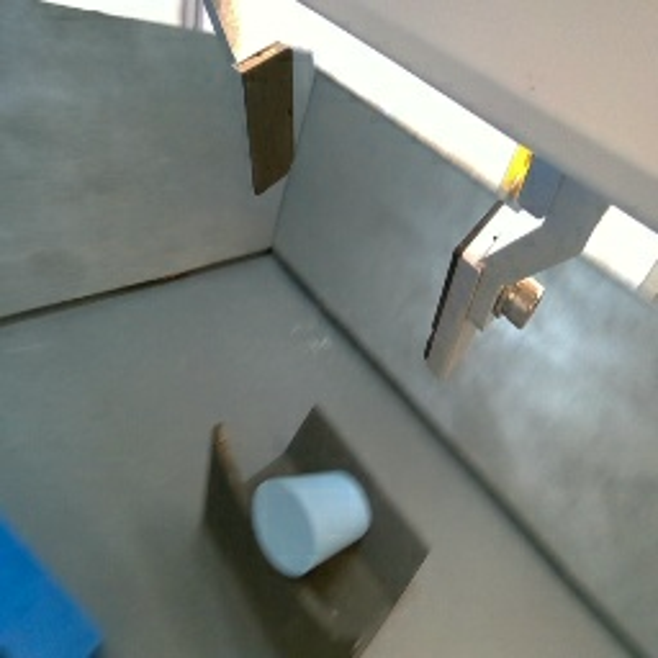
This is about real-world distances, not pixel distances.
The distance from the spot at (458, 399) to the spot at (214, 466) is 254 mm.
From the viewpoint of this photo, the spot at (589, 463) is 353 mm away.
The spot at (93, 559) is at a depth of 248 mm.
Looking through the camera, the spot at (224, 440) is about 244 mm away.
The spot at (214, 466) is at a depth of 249 mm.
The spot at (358, 145) sits 525 mm from the camera.
The photo places the spot at (458, 399) at a depth of 401 mm.
Looking through the camera, the spot at (399, 512) is about 289 mm away.
